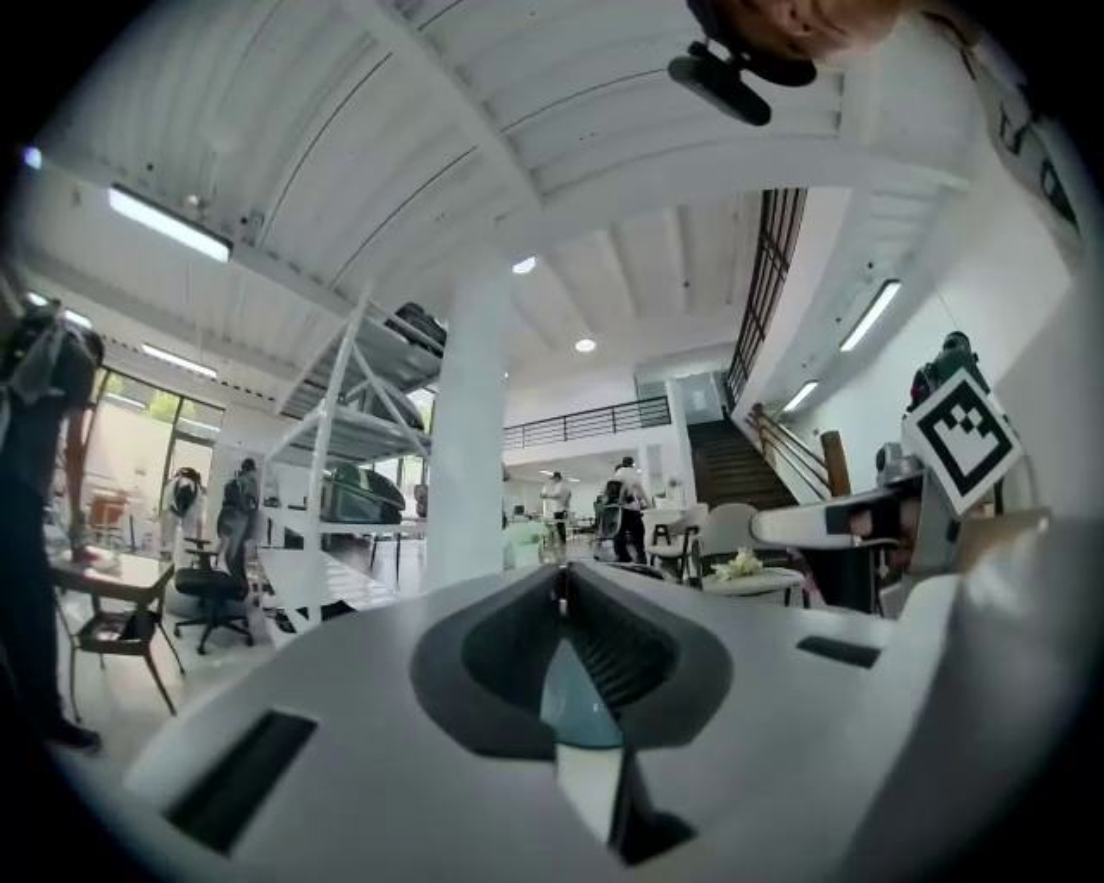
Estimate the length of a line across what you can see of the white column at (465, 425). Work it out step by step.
Real span ≈ 29.9 cm
Endpoints: (434, 424), (501, 427)
Apparent span = √((501 − 434)² + (427 − 424)²) = 67 px
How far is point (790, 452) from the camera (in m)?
2.912
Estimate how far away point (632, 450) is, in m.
6.725
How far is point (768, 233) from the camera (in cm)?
205.9
